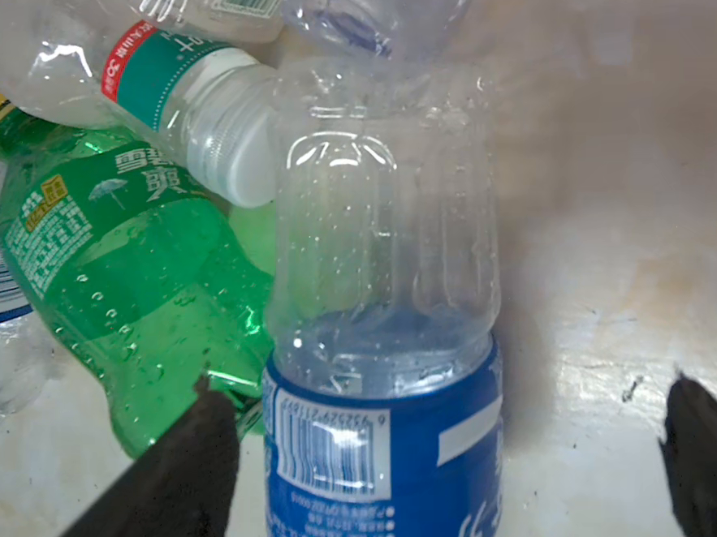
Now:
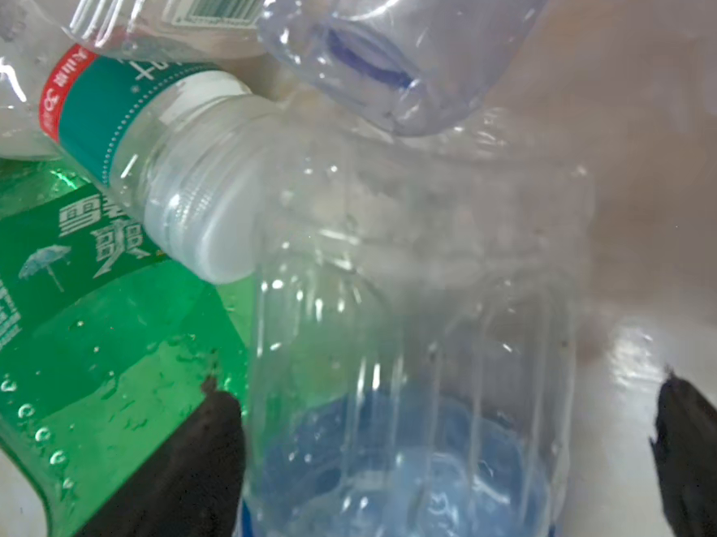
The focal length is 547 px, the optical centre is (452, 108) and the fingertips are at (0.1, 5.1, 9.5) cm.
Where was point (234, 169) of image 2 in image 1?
[254, 114]
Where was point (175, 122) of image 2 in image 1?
[210, 81]
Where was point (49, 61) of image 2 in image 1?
[113, 39]
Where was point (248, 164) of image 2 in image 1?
[264, 110]
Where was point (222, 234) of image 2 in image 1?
[247, 163]
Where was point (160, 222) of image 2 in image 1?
[198, 158]
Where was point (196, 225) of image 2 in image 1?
[226, 157]
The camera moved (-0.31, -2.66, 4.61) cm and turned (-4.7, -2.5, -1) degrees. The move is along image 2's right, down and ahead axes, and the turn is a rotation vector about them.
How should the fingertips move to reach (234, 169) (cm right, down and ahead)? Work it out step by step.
Match in image 1: (254, 114)
Lens distortion: small
Corrected for the turn = (254, 114) rotated by (4.7, 2.5, 1) degrees = (280, 66)
Shift in y = 66 - 169 = -103 px
Pixels from centre = 66 - 108 = -42 px
Depth = (focal length × move down - pixels from centre × move ahead) / shift = (547 × (-2.66) - (-42) × 4.61) / (-103) = (-1455.02 - (-193.62)) / (-103) = -1261.4 / (-103) = 12.2 cm
Right of the camera = (x - centre x) × depth / focal length = (234 - 452) × 12.2 / 547 = -4.9 cm
Down from the camera = (y - centre y) × depth / focal length = (169 - 108) × 12.2 / 547 = 1.4 cm
From the fingertips = (right, down, depth) - fingertips = (-4.9, 1.4, 12.2) - (0.1, 5.1, 9.5) = (-5.0, -3.7, 2.7) cm
Between the fingers? no
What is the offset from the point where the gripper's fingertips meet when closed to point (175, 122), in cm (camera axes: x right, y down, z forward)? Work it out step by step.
Match in image 1: (210, 81)
Lens distortion: small
Corrected for the turn = (210, 81) rotated by (4.7, 2.5, 1) degrees = (237, 33)
Shift in y = 33 - 122 = -89 px
Pixels from centre = 33 - 108 = -75 px
Depth = (focal length × move down - pixels from centre × move ahead) / shift = (547 × (-2.66) - (-75) × 4.61) / (-89) = (-1455.02 - (-345.75)) / (-89) = -1109.27 / (-89) = 12.5 cm
Right of the camera = (x - centre x) × depth / focal length = (175 - 452) × 12.5 / 547 = -6.3 cm
Down from the camera = (y - centre y) × depth / focal length = (122 - 108) × 12.5 / 547 = 0.3 cm
From the fingertips = (right, down, depth) - fingertips = (-6.3, 0.3, 12.5) - (0.1, 5.1, 9.5) = (-6.4, -4.8, 3.0) cm
Between the fingers? no
